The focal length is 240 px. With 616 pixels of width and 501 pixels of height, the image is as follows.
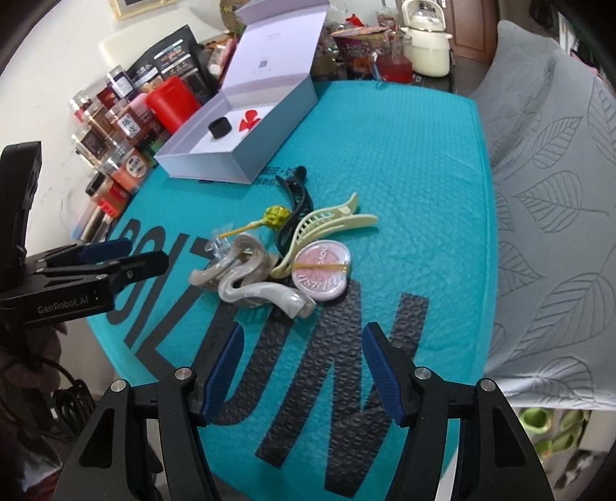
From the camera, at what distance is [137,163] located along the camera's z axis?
38.6cm

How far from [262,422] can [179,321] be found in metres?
0.141

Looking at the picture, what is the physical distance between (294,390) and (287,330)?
5.2 centimetres

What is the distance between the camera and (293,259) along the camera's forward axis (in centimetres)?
21.0

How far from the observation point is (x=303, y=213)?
23.7cm

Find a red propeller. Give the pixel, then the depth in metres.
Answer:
(248, 120), 0.323 metres

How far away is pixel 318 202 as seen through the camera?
247 mm

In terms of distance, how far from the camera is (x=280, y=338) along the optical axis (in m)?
0.195

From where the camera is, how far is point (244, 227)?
21.8 centimetres

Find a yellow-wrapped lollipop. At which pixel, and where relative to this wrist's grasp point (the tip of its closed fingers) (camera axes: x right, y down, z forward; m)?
(275, 216), offset (-0.028, -0.081, 0.096)

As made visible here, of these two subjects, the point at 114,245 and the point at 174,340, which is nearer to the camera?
the point at 114,245

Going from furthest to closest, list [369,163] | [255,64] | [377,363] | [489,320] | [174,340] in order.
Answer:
[255,64] → [369,163] → [174,340] → [489,320] → [377,363]

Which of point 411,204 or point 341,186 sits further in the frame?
point 341,186

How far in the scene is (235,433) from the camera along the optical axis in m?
0.159

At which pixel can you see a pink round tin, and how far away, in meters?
[322, 274], 0.197 meters

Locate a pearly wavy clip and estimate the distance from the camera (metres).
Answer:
[254, 287], 0.182 metres

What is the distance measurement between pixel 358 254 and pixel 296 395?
13.1 cm

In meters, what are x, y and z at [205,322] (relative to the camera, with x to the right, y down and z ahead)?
(-0.100, 0.060, 0.222)

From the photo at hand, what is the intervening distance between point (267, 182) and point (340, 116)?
16.0 cm

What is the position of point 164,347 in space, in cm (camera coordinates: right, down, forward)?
(-15.5, 9.4, 22.0)

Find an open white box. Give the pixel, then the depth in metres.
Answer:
(216,164), 0.283 metres

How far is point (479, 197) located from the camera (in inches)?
7.44

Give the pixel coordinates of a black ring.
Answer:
[220,127]
